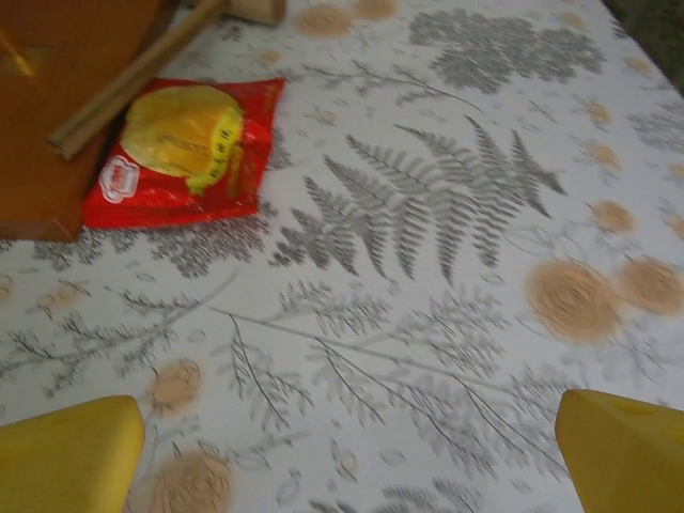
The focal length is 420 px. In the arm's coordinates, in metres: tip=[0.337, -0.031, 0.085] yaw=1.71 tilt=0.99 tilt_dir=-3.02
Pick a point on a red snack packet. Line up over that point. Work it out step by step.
Red snack packet: at (186, 162)
Spot straight below the gripper: (343, 453)
Offset right in the picture ~ -0.075 m
Offset up in the picture ~ 0.127 m
Picture right, in the arm's axes = (cos(yaw), sin(yaw)) = (cos(1.71), sin(1.71)) = (-0.139, 0.990)
Picture up, in the arm's axes = (-sin(yaw), cos(yaw)) = (-0.990, -0.139)
Move = offset right * picture right + offset up * picture up = -0.075 * (-0.139, 0.990) + 0.127 * (-0.990, -0.139) = (-0.115, -0.092) m
Goal = tip + move = (0.337, -0.031) + (-0.115, -0.092) = (0.222, -0.123) m
Length of the move = sqrt((-0.115)**2 + (-0.092)**2) = 0.147 m
Lined up before the move (within 0.02 m)? 0.147 >= 0.02, so no
